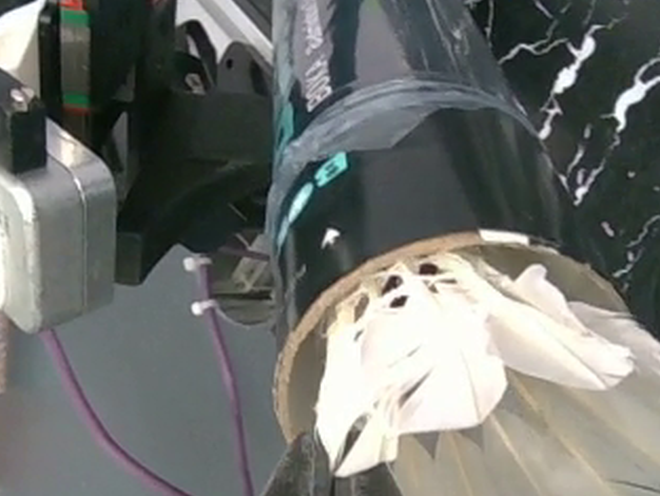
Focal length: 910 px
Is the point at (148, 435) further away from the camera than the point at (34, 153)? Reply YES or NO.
YES.
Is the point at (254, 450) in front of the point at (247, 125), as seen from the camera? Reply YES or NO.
NO.
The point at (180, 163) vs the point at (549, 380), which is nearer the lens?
The point at (549, 380).
